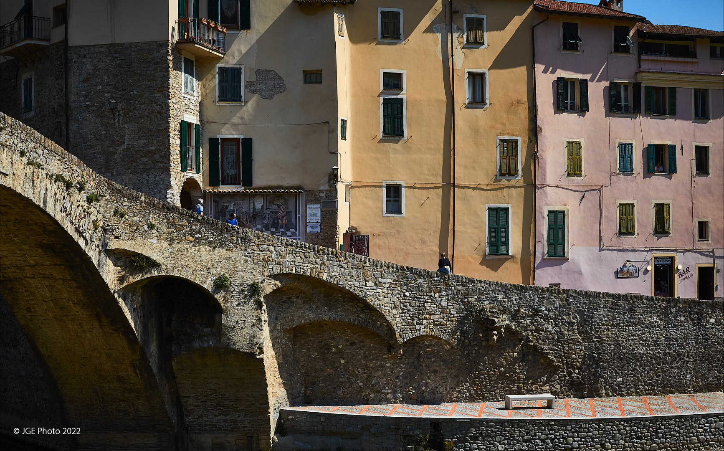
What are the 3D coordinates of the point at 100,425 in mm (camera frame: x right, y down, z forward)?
(-9183, 7014, 24953)

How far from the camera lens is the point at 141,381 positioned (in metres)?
23.2

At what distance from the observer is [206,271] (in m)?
21.8

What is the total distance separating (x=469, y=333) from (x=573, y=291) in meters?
4.56

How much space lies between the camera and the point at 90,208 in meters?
19.9

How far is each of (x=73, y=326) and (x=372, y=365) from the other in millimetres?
10066

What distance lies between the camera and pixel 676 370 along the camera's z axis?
93.2ft

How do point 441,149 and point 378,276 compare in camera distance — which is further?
point 441,149

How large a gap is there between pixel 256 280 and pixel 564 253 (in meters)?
16.6

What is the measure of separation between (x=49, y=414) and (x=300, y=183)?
512 inches

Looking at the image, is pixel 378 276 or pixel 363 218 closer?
pixel 378 276

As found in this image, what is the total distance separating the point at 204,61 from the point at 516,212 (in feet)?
50.2

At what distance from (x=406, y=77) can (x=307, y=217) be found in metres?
7.70

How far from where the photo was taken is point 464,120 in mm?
32031

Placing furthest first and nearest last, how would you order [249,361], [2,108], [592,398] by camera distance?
[2,108], [592,398], [249,361]

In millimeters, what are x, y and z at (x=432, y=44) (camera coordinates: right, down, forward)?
(3158, -8058, 31719)

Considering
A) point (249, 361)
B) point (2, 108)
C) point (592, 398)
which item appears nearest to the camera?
point (249, 361)

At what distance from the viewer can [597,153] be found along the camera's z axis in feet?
111

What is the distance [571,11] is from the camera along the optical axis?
32875 millimetres

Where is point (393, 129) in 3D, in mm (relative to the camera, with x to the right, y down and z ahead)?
(1407, -4240, 31312)

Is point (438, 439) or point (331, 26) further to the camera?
point (331, 26)

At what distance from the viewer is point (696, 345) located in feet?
94.3

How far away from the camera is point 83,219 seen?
770 inches
